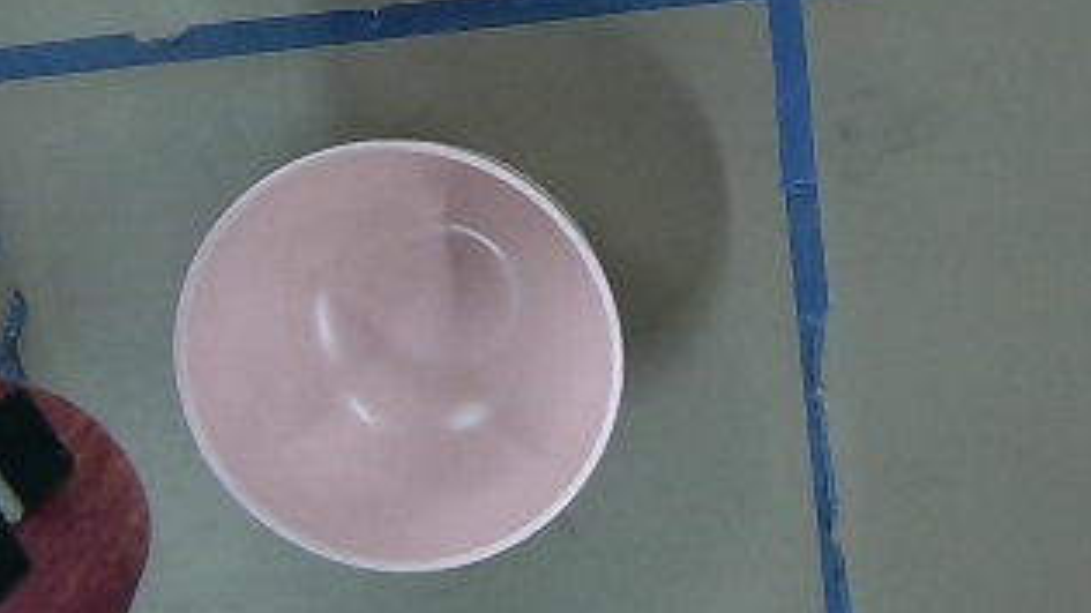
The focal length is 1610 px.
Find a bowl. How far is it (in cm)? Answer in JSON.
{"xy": [400, 354], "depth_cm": 48.3}
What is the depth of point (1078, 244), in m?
0.472
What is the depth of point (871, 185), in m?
0.471
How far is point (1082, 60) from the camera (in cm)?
46.4
